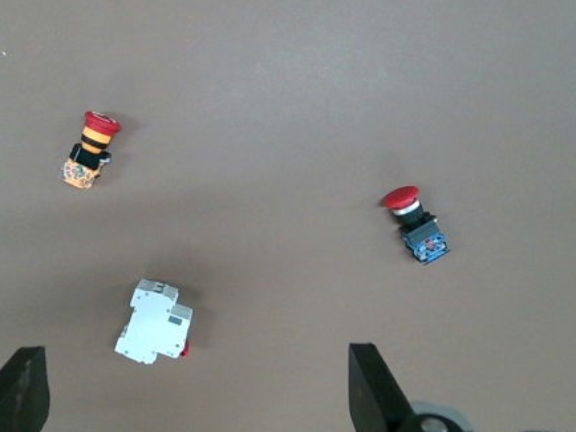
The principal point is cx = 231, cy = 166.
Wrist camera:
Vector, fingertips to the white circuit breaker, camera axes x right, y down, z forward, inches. [-2.8, 4.0, 14.6]
